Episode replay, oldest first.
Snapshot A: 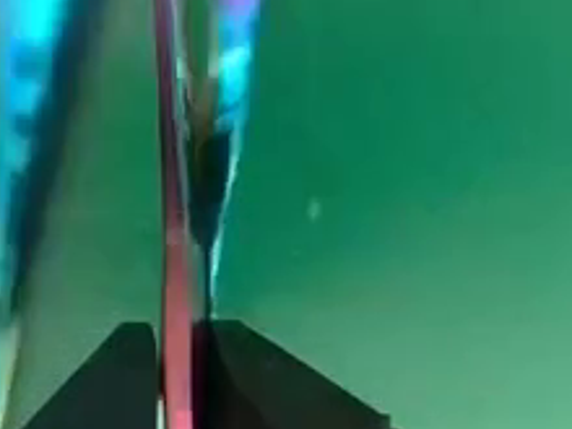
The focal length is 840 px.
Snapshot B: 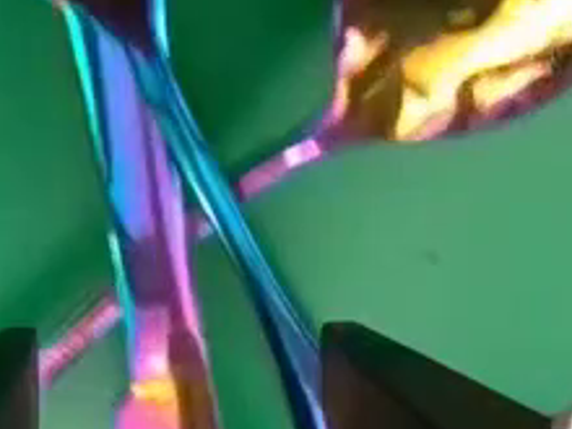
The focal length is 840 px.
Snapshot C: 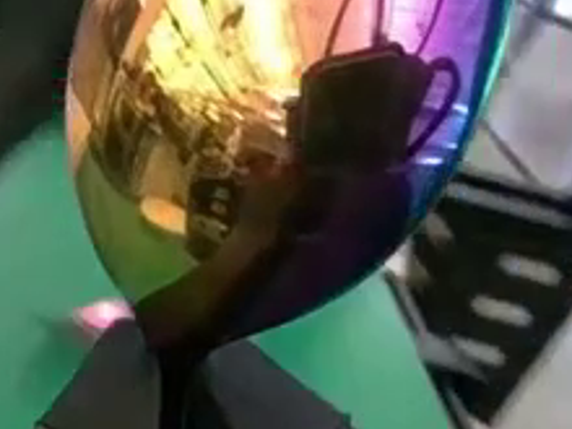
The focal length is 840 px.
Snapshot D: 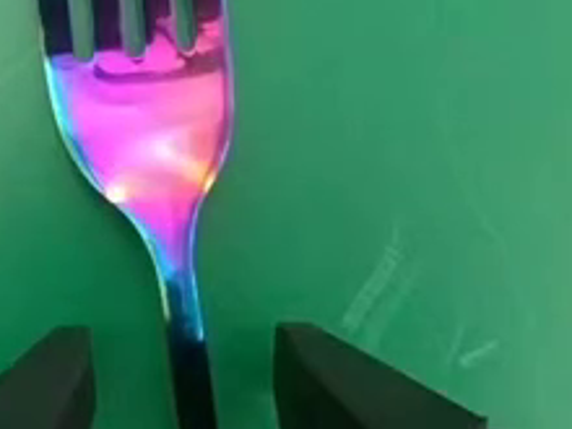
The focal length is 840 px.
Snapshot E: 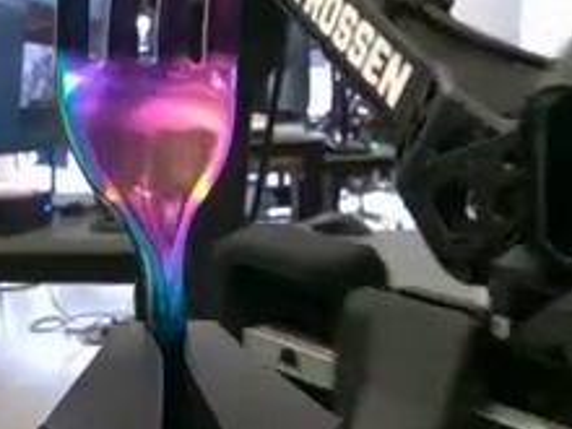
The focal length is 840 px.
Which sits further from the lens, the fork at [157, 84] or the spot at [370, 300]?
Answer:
spot at [370, 300]
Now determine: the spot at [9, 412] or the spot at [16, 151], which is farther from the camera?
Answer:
spot at [9, 412]
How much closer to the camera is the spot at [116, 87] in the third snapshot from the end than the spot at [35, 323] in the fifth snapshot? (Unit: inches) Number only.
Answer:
157.0
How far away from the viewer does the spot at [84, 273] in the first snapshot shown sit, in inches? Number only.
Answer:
4.8
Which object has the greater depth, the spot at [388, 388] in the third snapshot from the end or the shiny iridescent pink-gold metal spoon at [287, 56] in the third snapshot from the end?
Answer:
spot at [388, 388] in the third snapshot from the end
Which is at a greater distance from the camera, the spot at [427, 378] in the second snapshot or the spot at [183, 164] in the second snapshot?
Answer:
spot at [183, 164] in the second snapshot
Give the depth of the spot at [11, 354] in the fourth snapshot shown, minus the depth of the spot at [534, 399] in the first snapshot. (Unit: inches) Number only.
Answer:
-1.1
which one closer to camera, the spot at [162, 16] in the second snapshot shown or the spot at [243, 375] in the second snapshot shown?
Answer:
spot at [162, 16] in the second snapshot shown
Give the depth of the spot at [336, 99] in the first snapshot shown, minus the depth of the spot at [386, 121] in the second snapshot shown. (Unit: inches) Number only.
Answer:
-0.8
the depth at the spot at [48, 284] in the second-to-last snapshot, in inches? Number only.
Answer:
4.3
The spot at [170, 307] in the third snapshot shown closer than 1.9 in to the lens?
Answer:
nope
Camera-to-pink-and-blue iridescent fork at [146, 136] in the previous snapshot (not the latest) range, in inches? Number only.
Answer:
4.2
